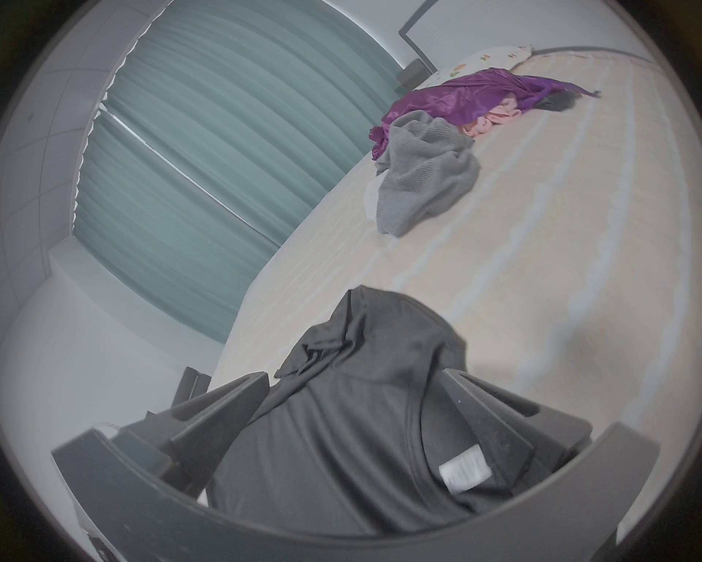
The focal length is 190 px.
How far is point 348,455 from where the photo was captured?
0.130 m

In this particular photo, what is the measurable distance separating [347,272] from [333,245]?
0.486ft

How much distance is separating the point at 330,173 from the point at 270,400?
1418 millimetres

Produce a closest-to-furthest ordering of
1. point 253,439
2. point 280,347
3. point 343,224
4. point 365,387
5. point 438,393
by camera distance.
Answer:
point 438,393, point 365,387, point 253,439, point 280,347, point 343,224

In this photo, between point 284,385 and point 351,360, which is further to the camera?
point 284,385

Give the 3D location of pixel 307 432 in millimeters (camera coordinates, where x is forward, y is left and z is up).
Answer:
(177, 49, -171)

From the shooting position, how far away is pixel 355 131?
3.727ft

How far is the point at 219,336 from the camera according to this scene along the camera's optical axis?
2040 millimetres

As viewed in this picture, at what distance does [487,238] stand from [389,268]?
0.125m

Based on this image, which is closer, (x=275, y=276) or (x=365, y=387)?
(x=365, y=387)

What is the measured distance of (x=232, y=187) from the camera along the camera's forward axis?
1.199m

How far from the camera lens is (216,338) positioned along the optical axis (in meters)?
2.059

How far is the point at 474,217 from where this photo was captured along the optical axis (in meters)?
0.185

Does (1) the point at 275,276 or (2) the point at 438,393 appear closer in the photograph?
(2) the point at 438,393

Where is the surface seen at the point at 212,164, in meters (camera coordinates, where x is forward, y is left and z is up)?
(1.065, 1.026, 0.866)

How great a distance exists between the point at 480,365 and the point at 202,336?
2.752 meters

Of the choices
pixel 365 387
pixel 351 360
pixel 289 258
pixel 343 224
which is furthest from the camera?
pixel 289 258

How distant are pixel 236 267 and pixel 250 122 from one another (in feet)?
3.947

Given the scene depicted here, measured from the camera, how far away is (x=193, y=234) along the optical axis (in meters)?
1.322

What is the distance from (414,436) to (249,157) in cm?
161.2

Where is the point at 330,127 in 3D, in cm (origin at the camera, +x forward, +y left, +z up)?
(109.6, 13.9, 107.3)

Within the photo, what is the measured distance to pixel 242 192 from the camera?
4.059 ft

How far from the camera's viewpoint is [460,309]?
0.148m
